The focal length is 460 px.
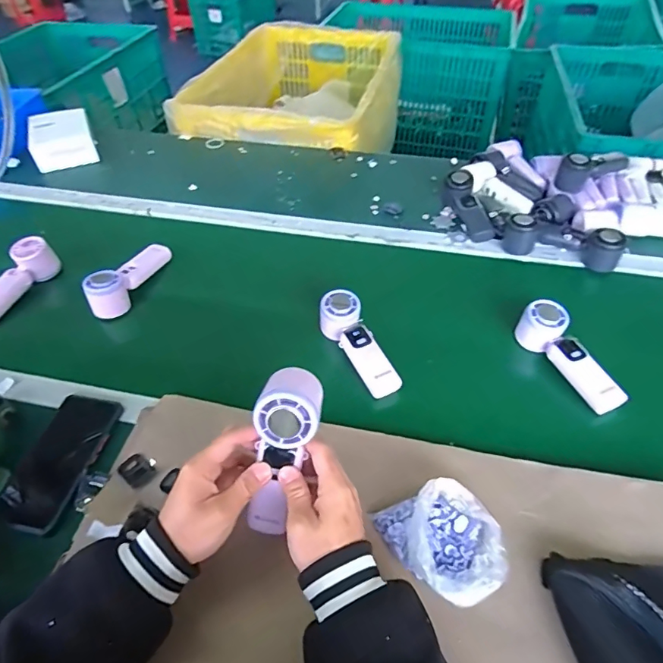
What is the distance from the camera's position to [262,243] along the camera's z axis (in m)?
0.830

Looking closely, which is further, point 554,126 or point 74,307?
point 554,126

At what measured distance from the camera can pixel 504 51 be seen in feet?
4.535

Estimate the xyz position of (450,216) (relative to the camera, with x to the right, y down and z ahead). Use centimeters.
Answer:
(22.5, -21.8, 87.8)

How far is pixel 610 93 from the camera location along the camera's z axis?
1419 millimetres

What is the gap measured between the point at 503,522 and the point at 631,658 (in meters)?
0.143

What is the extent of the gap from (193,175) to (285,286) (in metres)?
0.439

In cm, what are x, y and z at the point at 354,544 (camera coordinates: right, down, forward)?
(1.9, 17.6, 38.3)

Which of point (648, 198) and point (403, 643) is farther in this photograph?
point (648, 198)

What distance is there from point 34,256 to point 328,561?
67.3cm

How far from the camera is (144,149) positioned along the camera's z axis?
107.4cm

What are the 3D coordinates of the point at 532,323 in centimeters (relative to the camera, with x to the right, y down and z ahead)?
(27.4, -1.1, 63.3)

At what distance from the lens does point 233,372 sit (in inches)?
31.49

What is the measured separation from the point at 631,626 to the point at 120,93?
65.94 inches

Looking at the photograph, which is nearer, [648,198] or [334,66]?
[648,198]

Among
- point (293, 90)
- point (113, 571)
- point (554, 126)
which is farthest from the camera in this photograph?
point (293, 90)

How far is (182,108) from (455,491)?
103.2cm

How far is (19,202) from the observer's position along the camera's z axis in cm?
94.9

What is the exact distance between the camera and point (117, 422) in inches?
22.76

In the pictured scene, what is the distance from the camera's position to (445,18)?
1660 millimetres

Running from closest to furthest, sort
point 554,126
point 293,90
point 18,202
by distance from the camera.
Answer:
point 18,202, point 554,126, point 293,90

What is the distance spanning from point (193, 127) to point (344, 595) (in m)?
1.070

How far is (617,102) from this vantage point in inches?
56.17
